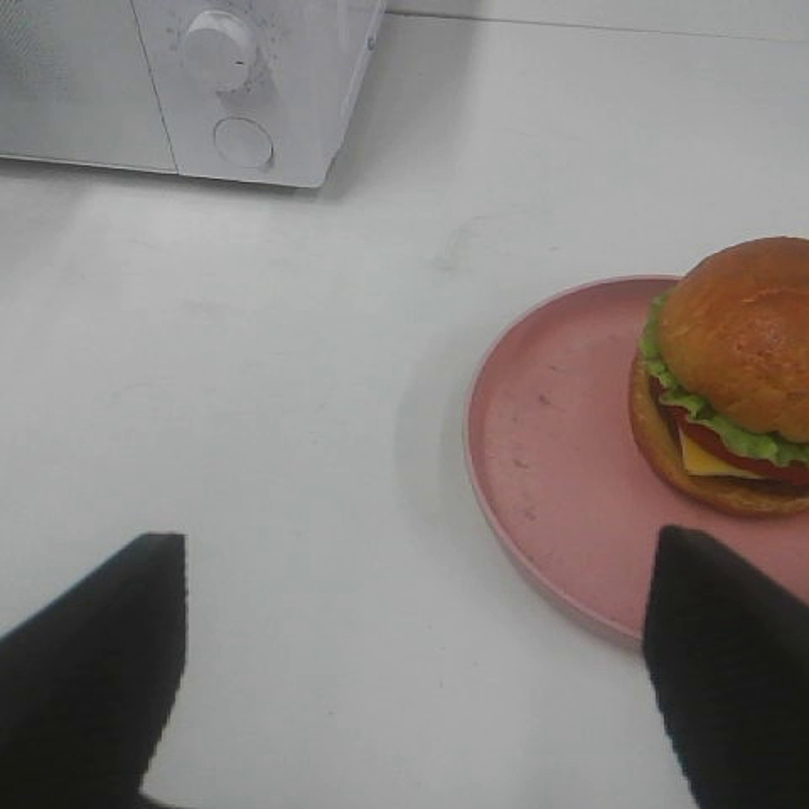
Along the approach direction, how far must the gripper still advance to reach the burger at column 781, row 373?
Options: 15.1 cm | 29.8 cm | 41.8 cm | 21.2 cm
21.2 cm
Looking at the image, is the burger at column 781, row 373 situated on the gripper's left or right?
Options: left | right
right
